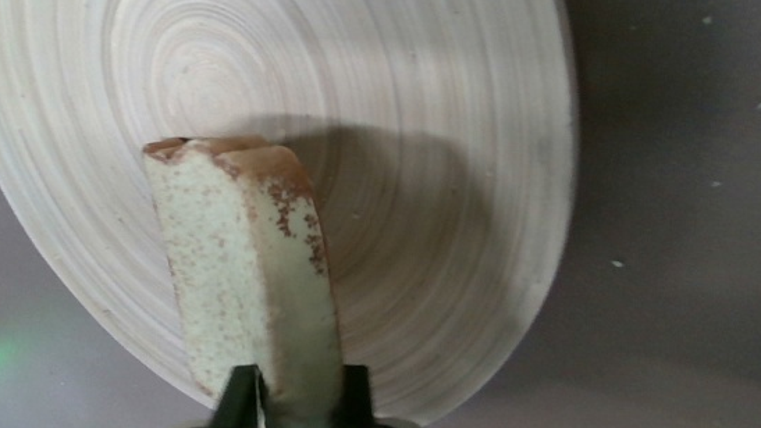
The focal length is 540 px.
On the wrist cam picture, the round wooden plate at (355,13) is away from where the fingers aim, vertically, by 11.7 cm up.
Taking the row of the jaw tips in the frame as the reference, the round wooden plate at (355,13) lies above it.
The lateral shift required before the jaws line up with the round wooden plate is 1.8 cm right.
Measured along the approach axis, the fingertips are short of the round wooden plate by 2.0 cm.
